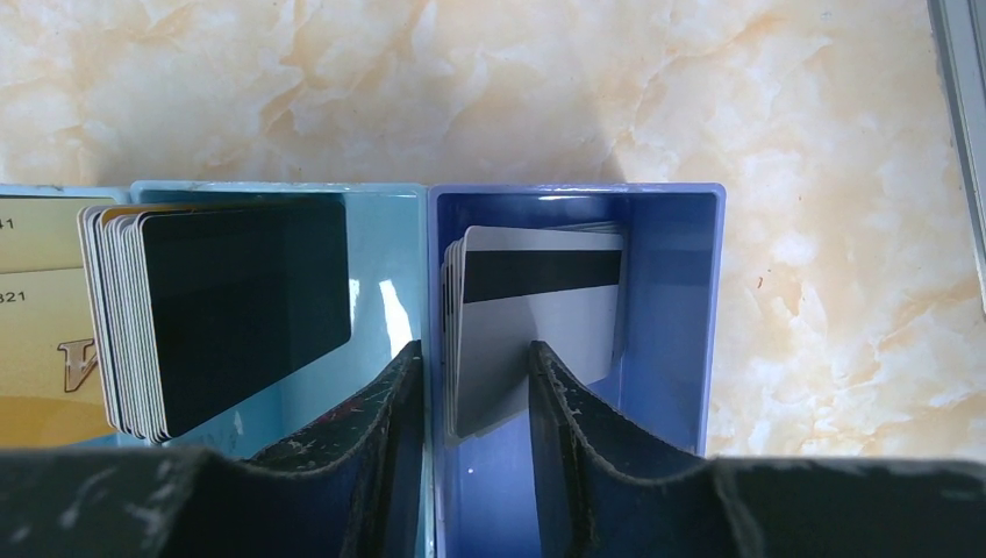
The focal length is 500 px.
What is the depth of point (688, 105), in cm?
18.9
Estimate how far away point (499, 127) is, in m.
0.191
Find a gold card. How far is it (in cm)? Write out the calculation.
Position in the image: (38, 229)
Edge pixels: (58, 198), (58, 269)
Span in the image = 269 - 198 = 71 px
Actual span ≈ 2.0 cm
Depth = focal length × actual span / span in the image = 500 × 2.0 / 71 = 14.1 cm
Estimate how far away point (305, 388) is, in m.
0.209
